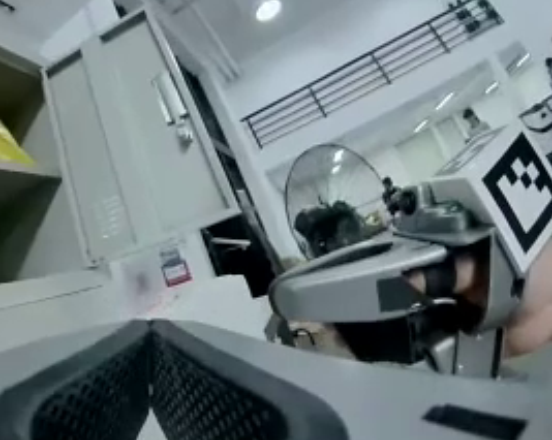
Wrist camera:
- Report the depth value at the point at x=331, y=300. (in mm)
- The estimated depth of the point at x=331, y=300 from the camera is 187 mm.
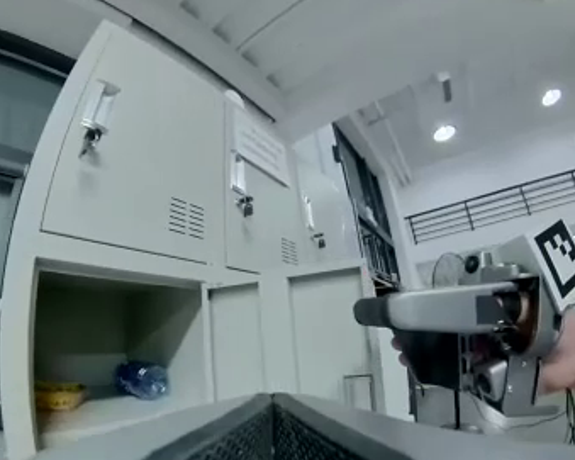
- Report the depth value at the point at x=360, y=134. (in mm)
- The estimated depth of the point at x=360, y=134 from the camera is 4950 mm.
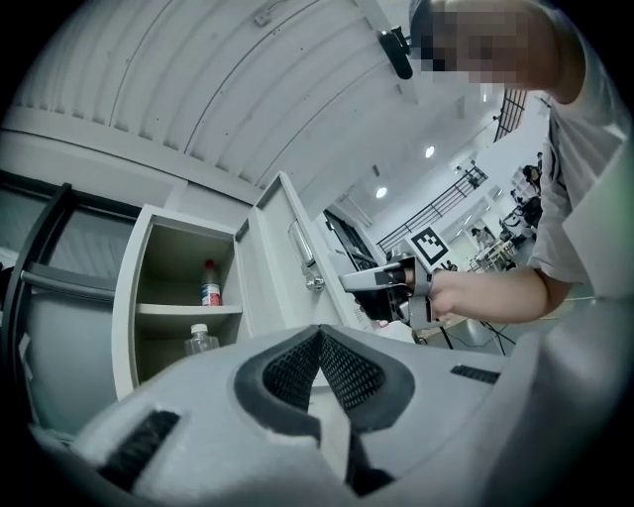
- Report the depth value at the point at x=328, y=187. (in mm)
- The estimated depth of the point at x=328, y=187 from the camera is 1450 mm.
